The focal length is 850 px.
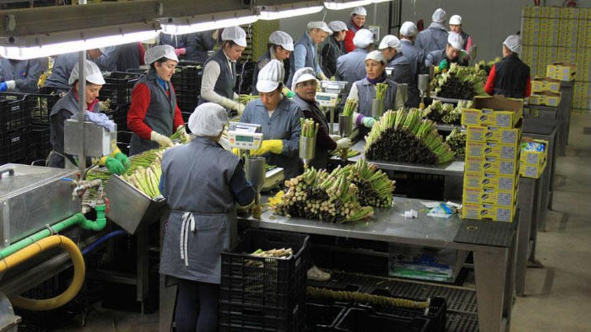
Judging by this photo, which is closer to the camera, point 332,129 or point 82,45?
point 82,45

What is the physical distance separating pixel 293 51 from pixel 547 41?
7134 millimetres

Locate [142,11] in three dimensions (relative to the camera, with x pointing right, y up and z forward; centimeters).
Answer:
(-78, 79, 434)

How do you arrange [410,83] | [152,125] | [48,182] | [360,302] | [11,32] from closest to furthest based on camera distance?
1. [11,32]
2. [48,182]
3. [360,302]
4. [152,125]
5. [410,83]

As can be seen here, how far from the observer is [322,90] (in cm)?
839

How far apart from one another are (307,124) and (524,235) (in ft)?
6.47

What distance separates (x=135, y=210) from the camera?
17.3 feet

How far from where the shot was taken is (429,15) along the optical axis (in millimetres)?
16828

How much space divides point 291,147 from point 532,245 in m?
2.75

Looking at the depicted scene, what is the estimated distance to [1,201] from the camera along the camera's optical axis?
162 inches

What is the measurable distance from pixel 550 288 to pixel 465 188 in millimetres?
2371

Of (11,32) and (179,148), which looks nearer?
(11,32)

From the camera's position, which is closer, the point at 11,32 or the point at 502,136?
the point at 11,32

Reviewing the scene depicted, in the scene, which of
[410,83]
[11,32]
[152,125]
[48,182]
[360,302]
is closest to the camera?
[11,32]

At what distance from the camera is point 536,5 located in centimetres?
1545

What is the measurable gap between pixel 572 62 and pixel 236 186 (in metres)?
11.9

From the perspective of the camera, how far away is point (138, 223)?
17.3 feet

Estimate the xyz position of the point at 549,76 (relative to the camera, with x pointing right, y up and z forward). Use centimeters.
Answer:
(371, 131, 1241)

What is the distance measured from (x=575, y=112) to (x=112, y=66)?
8.88m

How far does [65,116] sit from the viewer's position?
19.1 ft

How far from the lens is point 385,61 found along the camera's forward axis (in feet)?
26.3

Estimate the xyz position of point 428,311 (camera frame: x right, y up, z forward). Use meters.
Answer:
(0.82, -0.89, 5.22)

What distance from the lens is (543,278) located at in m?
7.26
